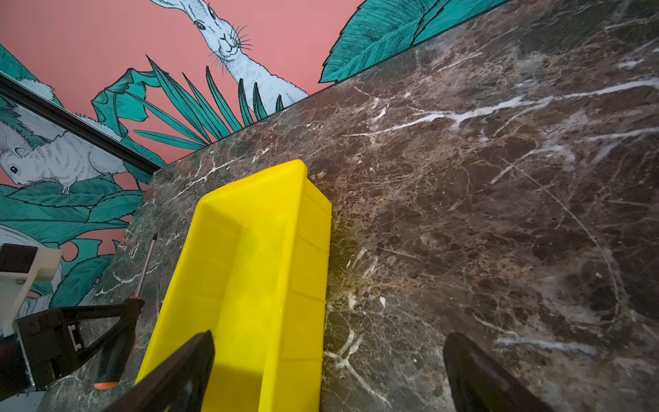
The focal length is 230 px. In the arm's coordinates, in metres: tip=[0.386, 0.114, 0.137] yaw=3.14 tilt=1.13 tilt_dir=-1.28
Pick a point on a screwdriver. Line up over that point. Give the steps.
Screwdriver: at (117, 349)
Spot straight below the gripper: (404, 358)
Error right in the picture ≈ -0.321 m
Error up in the picture ≈ 0.015 m
Picture right, in the arm's axes = (cos(yaw), sin(yaw)) = (cos(3.14), sin(3.14)) = (-1.000, 0.002)
Picture up, in the arm's axes = (-sin(yaw), cos(yaw)) = (-0.002, -1.000)
Move = error right · picture right + error up · picture up = -0.321 · (-1.000, 0.002) + 0.015 · (-0.002, -1.000) = (0.321, -0.016) m
Target = tip + move = (0.386, 0.114) + (0.321, -0.016) = (0.707, 0.098) m
Length of the move = √(0.321² + (-0.016)²) = 0.321 m
Already lined up (within 0.02 m)? 0.321 ≥ 0.02, so no
